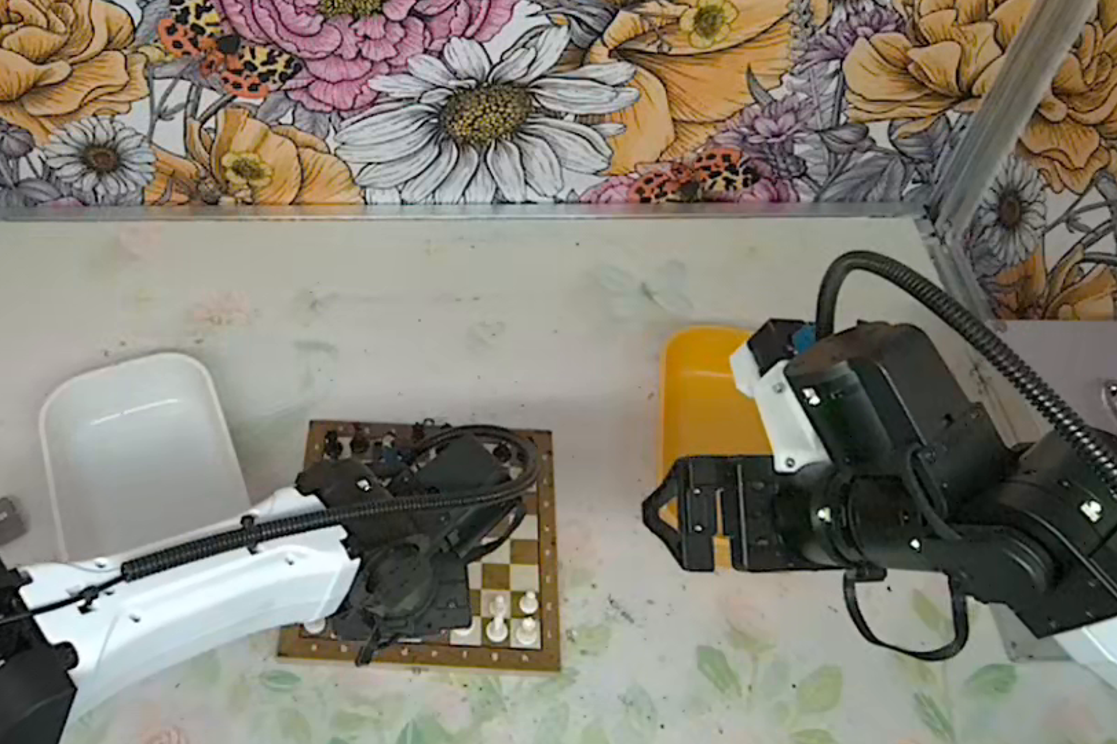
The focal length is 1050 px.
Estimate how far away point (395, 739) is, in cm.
85.1
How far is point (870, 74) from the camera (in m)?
1.151
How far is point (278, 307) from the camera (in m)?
1.159
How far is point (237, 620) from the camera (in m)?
0.541
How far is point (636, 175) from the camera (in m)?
1.271
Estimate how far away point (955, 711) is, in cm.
86.5
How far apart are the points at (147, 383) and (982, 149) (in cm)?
96.7
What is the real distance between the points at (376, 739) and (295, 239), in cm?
59.3
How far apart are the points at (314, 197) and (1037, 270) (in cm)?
81.2
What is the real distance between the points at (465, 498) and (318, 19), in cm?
61.3
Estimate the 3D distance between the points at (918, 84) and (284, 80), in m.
0.704
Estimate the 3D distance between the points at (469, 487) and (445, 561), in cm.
12.9
